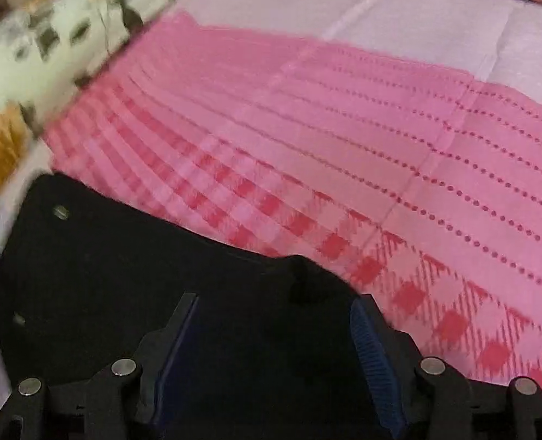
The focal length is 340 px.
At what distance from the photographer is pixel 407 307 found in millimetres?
148

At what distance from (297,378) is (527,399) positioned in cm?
10.8

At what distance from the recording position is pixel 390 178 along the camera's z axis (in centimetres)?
18.4

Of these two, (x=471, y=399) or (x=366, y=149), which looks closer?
(x=471, y=399)

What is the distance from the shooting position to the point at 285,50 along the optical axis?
0.29 meters

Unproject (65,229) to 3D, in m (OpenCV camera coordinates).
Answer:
(-0.173, 0.008, 0.244)

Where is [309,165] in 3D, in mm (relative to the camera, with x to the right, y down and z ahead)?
(25, -35, 214)

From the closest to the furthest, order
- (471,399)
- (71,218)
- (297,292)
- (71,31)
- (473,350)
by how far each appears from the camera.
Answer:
1. (471,399)
2. (473,350)
3. (297,292)
4. (71,218)
5. (71,31)

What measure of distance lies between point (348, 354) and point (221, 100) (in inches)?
9.39

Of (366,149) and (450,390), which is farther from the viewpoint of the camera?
(366,149)

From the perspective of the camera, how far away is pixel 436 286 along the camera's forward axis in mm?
146

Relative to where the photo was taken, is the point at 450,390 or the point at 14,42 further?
the point at 14,42

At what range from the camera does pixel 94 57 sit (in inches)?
18.74

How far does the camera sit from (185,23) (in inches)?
16.73

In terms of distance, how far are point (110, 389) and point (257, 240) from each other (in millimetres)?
145

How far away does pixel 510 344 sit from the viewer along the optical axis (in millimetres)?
116

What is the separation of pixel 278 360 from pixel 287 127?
0.528 ft

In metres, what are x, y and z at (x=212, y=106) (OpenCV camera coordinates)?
(-0.053, -0.103, 0.291)

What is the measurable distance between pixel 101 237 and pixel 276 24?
0.915 ft

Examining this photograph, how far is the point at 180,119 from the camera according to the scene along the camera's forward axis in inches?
11.91

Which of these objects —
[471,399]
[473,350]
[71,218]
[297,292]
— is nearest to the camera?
[471,399]

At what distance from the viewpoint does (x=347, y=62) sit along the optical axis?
24.7cm
